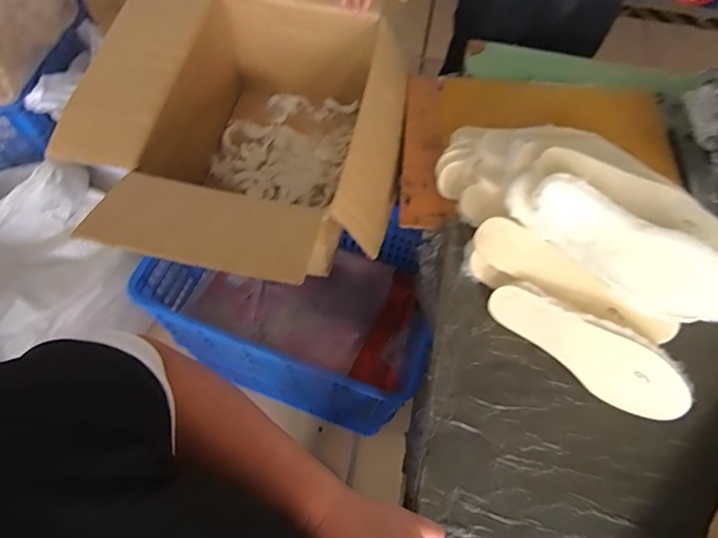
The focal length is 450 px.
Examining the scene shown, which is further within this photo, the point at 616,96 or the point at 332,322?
the point at 332,322

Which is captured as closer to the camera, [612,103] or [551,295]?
[551,295]

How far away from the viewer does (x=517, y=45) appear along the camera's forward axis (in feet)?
3.285

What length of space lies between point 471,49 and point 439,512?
3.000ft

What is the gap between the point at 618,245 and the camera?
589 millimetres

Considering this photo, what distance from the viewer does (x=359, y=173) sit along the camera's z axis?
2.331 ft

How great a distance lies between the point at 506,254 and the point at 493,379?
0.585 feet

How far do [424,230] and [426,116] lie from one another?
0.830ft

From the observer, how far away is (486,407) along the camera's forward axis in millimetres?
621

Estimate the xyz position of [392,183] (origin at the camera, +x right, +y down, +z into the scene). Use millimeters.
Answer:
(59, -152, 802)

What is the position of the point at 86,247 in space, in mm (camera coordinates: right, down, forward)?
(-725, -58, 1155)

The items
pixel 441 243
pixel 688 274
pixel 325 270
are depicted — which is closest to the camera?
pixel 688 274

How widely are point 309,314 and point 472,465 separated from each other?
63.4 cm

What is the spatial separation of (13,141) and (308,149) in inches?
33.00

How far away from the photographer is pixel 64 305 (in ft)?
3.504

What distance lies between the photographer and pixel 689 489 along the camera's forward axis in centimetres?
61.1

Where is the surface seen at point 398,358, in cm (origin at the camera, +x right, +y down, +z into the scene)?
(9.4, 21.8, 109.6)

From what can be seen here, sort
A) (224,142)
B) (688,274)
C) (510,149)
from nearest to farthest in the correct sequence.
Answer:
(688,274)
(510,149)
(224,142)

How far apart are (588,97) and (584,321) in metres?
0.528

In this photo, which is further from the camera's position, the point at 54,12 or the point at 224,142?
the point at 54,12

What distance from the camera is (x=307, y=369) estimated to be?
899 millimetres

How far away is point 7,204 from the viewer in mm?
1069

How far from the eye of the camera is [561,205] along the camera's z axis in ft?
1.934
